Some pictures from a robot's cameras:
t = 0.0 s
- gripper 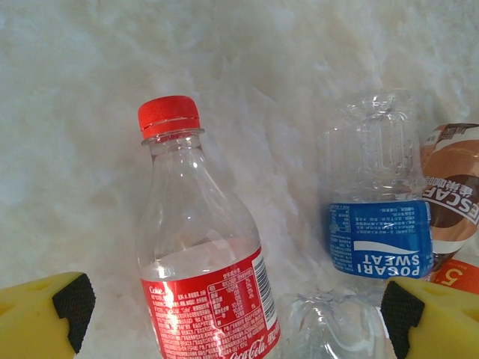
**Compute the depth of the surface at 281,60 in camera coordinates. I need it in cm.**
22.1 cm

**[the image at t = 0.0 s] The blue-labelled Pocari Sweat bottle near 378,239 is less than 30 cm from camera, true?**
yes

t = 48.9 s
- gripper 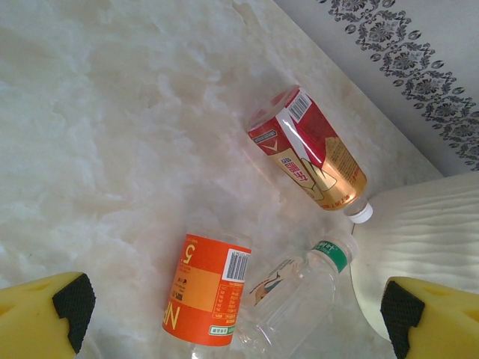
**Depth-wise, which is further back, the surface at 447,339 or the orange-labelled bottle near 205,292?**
the orange-labelled bottle near 205,292

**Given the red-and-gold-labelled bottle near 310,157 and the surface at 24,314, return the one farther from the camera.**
the red-and-gold-labelled bottle near 310,157

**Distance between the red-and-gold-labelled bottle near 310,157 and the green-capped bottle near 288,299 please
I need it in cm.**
14.1 cm

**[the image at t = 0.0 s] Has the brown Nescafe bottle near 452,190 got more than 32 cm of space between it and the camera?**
no

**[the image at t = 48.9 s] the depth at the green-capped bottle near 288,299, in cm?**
27.2 cm

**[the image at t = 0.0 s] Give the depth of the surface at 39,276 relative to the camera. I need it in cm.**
14.7 cm

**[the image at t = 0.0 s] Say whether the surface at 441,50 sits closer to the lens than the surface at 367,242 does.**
no

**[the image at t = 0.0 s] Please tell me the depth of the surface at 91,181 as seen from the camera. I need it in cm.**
16.1 cm

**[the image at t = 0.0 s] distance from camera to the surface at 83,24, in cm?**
16.5 cm

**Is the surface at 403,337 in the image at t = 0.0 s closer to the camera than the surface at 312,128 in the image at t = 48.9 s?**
yes

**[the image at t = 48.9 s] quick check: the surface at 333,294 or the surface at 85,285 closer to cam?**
the surface at 85,285

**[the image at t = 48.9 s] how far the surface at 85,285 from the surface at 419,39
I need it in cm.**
47.4 cm

